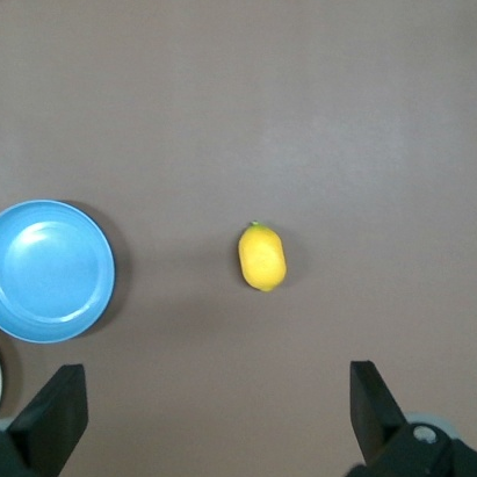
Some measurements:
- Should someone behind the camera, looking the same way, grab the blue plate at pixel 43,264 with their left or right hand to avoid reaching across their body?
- left
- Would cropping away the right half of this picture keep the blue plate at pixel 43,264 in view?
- yes
